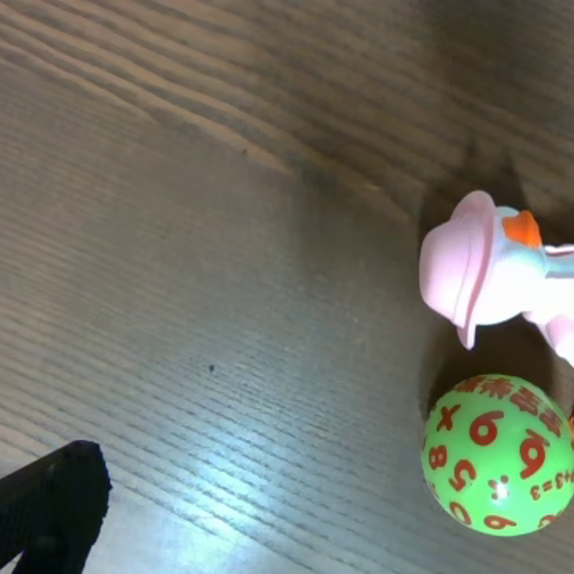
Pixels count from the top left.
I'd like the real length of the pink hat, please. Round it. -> Maybe 6 centimetres.
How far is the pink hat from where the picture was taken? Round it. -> Maybe 22 centimetres.
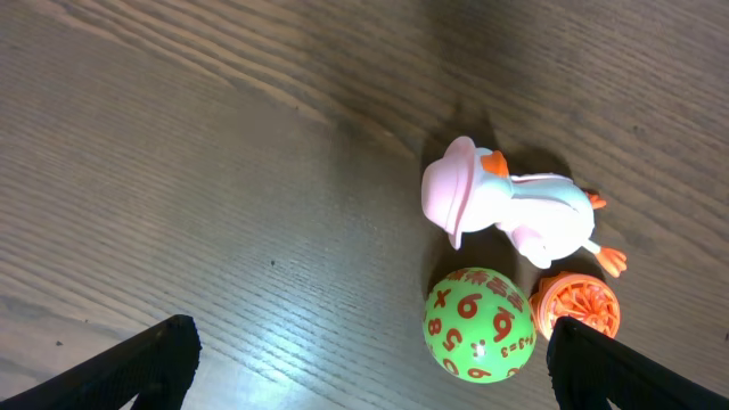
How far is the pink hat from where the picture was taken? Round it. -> Maybe 22 centimetres.
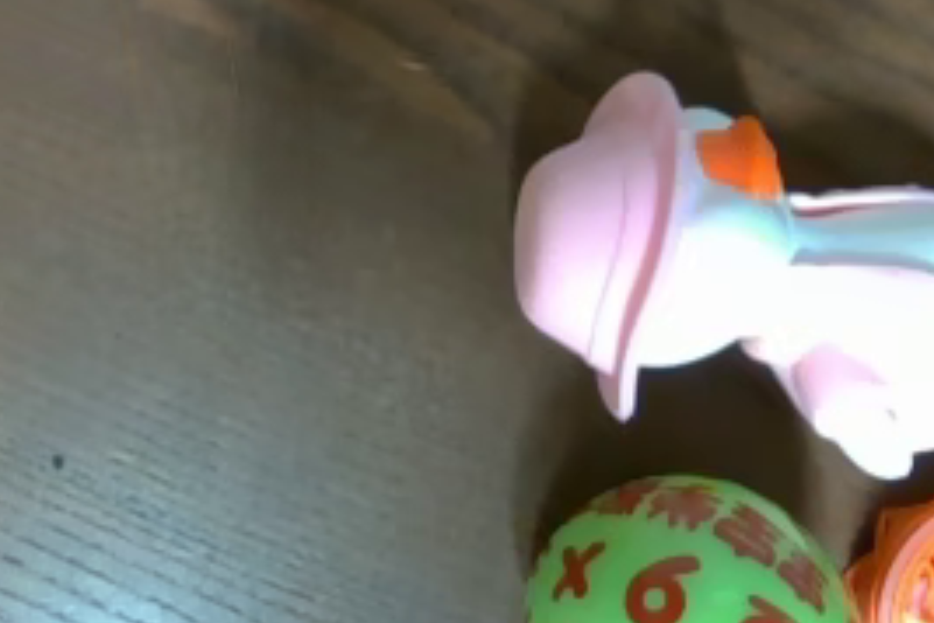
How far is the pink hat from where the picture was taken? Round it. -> Maybe 22 centimetres.
